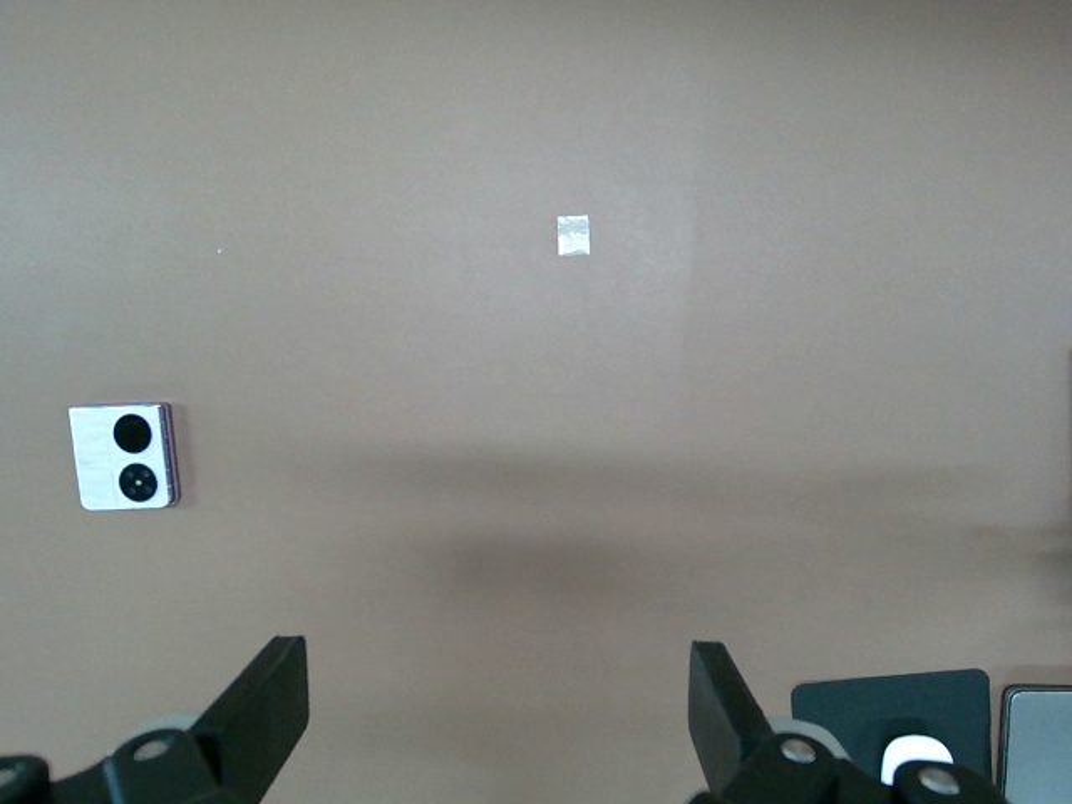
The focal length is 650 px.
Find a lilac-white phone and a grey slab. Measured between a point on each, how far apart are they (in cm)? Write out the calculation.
Lilac-white phone: at (121, 456), depth ≈ 51.4 cm
Grey slab: at (1039, 739), depth ≈ 52.8 cm
Gap across the image ≈ 77.7 cm
Depth gap = 52.8 - 51.4 = 1.4 cm
Distance = sqrt(gap across the image^2 + depth gap^2) = sqrt(77.7^2 + 1.4^2) = 77.7 cm
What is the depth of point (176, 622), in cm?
54.5
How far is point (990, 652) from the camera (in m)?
0.529
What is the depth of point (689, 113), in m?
0.486
